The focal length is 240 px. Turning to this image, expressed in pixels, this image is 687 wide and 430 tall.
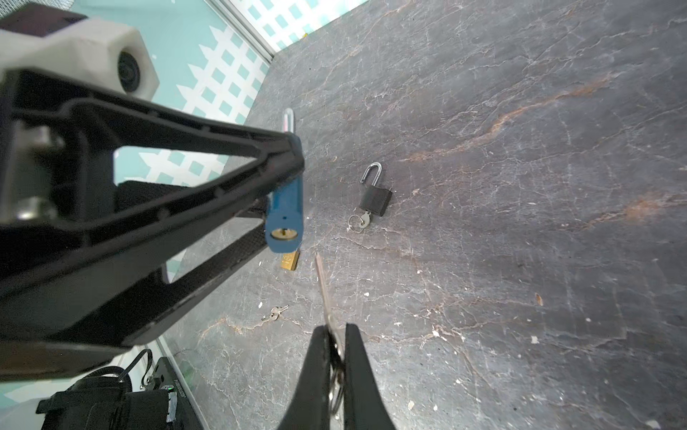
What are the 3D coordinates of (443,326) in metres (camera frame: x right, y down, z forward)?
(0.086, 0.092, 0.196)

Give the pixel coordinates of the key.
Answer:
[324, 290]

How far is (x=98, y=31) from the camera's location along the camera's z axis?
0.110 m

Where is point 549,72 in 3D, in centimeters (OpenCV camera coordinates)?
(19.2, -11.3, 21.8)

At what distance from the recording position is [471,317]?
187 millimetres

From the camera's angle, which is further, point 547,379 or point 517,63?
point 517,63

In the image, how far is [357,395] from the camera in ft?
0.200

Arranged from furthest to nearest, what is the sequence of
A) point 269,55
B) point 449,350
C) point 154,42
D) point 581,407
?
point 269,55, point 154,42, point 449,350, point 581,407

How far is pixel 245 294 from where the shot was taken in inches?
14.53

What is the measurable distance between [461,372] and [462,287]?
5.8 centimetres

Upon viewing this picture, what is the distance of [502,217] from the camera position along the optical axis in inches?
7.83

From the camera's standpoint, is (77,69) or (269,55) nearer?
(77,69)

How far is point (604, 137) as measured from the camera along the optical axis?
178mm

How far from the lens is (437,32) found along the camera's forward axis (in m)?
0.324

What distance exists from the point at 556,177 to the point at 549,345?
0.115 meters

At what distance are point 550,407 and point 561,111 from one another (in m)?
0.206

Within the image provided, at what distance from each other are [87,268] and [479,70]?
0.334 meters

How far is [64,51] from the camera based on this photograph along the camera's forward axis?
10.0cm
